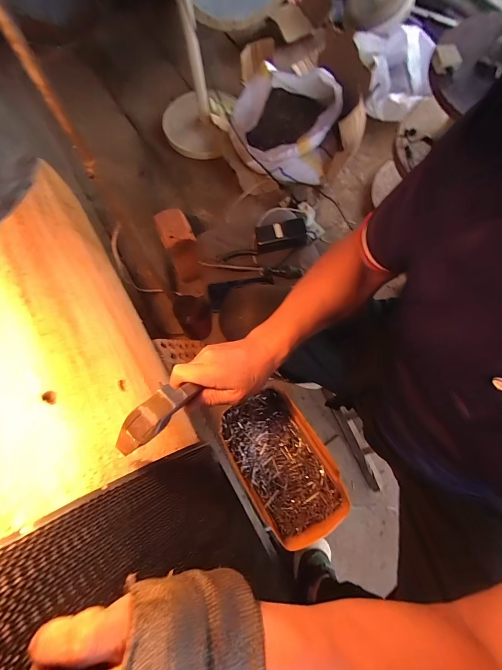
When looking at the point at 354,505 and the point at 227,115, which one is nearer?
the point at 354,505

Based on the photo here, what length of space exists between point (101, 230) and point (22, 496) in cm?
110.1

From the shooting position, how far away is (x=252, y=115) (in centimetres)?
102.9

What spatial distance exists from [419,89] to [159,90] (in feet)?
3.277

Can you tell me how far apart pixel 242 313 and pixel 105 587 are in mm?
382

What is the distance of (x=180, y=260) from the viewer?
2.904ft

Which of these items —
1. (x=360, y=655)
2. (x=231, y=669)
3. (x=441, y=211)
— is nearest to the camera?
(x=231, y=669)

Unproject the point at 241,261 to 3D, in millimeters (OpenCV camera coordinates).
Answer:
(-25, -187, 777)

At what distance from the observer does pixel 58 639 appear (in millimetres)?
165

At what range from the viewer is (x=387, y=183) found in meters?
1.075

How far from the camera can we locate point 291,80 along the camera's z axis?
95.1 cm

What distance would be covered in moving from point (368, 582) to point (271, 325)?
2.458 feet

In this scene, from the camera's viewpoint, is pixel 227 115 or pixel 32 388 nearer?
pixel 32 388

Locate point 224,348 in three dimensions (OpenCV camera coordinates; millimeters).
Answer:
(-33, 17, 386)

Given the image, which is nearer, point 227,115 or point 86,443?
point 86,443

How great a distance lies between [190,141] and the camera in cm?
113.6

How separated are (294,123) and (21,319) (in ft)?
3.893

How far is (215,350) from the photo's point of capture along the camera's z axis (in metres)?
0.377

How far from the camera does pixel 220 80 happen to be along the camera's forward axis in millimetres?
1203

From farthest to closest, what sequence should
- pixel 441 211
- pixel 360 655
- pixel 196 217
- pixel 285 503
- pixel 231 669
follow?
pixel 196 217 > pixel 285 503 > pixel 441 211 > pixel 360 655 > pixel 231 669

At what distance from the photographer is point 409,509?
1.666 ft

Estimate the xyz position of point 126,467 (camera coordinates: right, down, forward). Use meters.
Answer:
(-0.125, 0.134, 0.308)

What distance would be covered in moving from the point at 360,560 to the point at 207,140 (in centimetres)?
141.7
